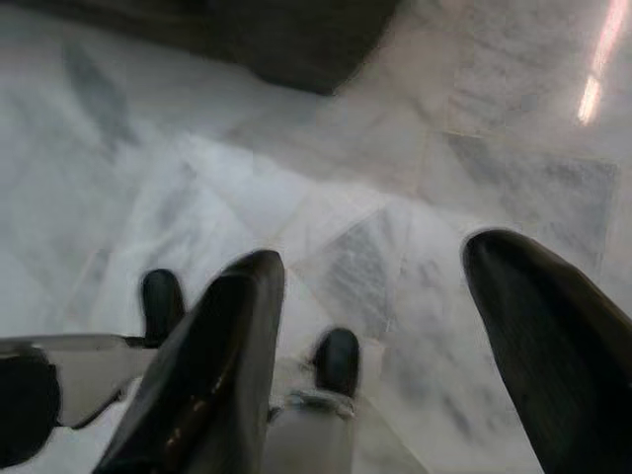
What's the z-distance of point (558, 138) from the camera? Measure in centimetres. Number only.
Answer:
61.8
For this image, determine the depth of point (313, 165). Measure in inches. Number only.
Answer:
25.5
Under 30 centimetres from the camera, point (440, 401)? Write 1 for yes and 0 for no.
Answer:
0
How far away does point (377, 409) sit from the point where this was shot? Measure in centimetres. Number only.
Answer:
62.0
